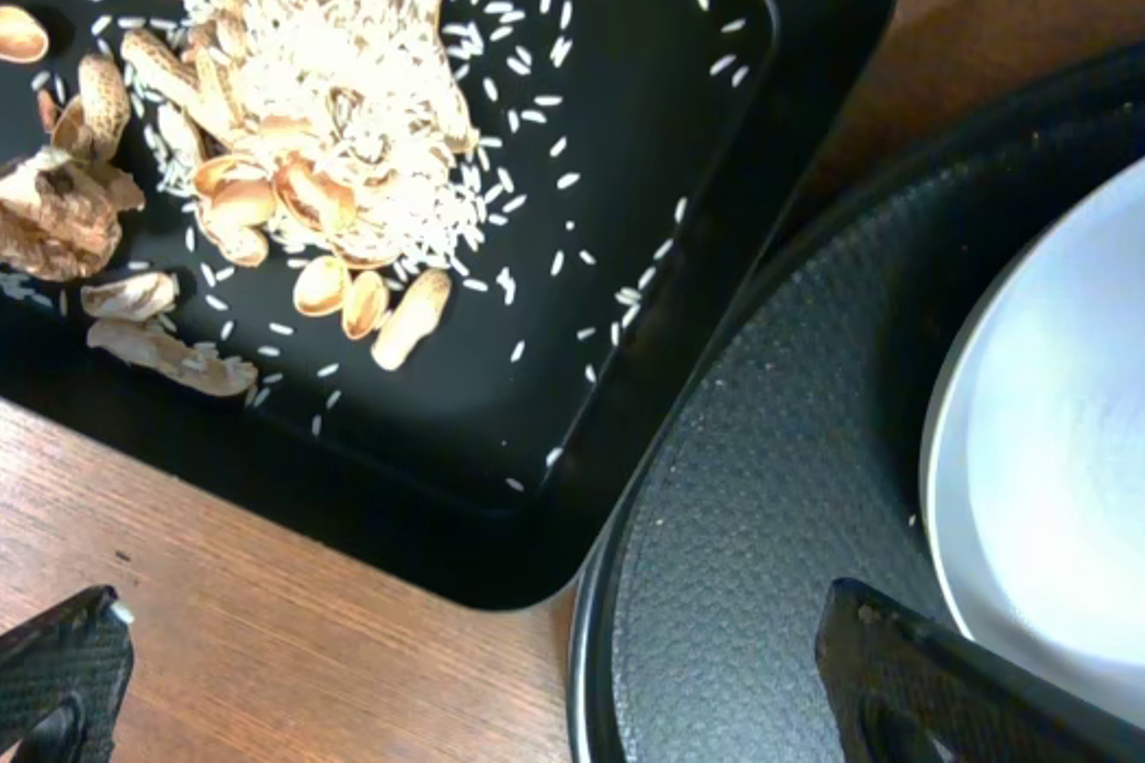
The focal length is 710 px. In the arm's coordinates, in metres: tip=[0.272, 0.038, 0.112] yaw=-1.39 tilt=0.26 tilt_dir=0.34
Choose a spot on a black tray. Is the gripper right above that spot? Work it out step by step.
Black tray: at (446, 427)
Going straight down, the gripper lands at: (493, 404)
Offset right in the picture ≈ -0.014 m
Offset up in the picture ≈ -0.008 m
Picture right, in the arm's axes = (cos(yaw), sin(yaw)) = (cos(-1.39), sin(-1.39)) = (0.180, -0.984)
Picture up, in the arm's axes = (-sin(yaw), cos(yaw)) = (0.984, 0.180)
Move = offset right × picture right + offset up × picture up = -0.014 × (0.180, -0.984) + (-0.008) × (0.984, 0.180) = (-0.010, 0.012) m
Target = tip + move = (0.272, 0.038) + (-0.010, 0.012) = (0.262, 0.050) m
Distance to move = √((-0.010)² + 0.012²) = 0.016 m
Lined up (within 0.02 m)? 0.016 < 0.02, so yes
